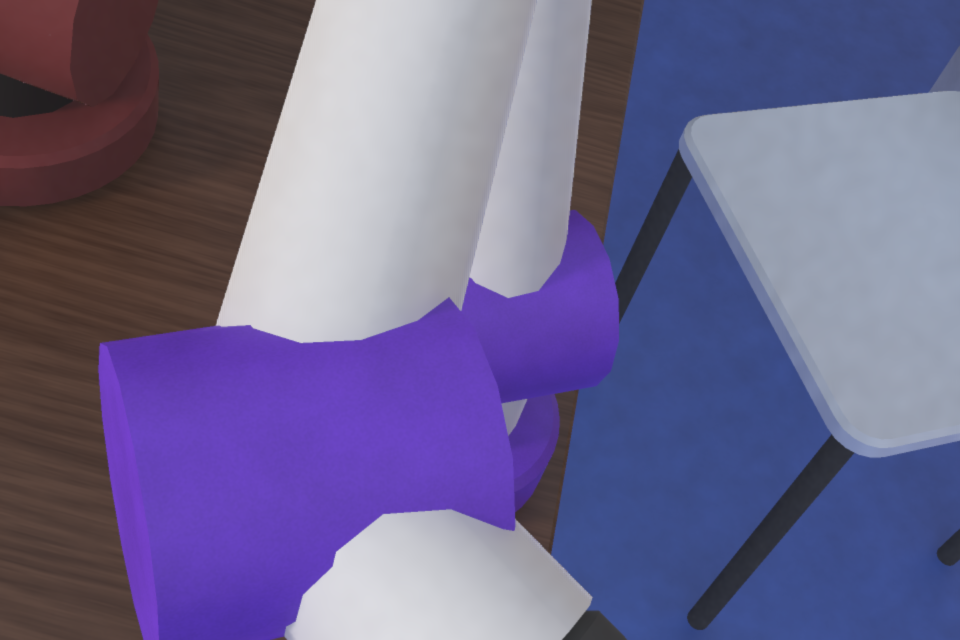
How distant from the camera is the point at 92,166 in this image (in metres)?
0.64

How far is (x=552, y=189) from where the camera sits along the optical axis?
48.2 cm

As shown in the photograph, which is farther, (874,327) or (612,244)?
(612,244)

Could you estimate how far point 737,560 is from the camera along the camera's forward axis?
148.2cm

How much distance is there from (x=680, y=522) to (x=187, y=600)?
1.47 meters

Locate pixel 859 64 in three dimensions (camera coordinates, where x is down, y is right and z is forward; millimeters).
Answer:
(-452, 672, 2340)

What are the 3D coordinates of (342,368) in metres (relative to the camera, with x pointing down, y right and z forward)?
(0.011, -0.030, 0.290)

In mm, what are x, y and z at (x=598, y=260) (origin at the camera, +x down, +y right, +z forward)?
(-23, 46, 512)

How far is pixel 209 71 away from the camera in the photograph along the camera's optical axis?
0.72m

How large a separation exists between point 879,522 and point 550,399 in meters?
1.29

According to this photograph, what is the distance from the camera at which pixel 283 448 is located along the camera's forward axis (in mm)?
278

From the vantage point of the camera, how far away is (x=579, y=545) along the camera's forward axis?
5.395 ft

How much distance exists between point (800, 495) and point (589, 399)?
47.2 cm

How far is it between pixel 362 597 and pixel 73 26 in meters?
0.36

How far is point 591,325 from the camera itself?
510 millimetres

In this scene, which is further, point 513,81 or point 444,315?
point 513,81

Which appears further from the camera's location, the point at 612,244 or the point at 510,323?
the point at 612,244

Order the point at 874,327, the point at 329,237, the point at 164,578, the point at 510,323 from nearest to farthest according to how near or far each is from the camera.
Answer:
the point at 164,578
the point at 329,237
the point at 510,323
the point at 874,327

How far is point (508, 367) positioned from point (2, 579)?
0.727ft

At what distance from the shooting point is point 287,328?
0.30 meters

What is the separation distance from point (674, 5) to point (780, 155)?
947 mm

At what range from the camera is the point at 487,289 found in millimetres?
494

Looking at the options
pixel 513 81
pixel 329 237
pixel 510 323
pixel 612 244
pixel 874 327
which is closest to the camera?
pixel 329 237
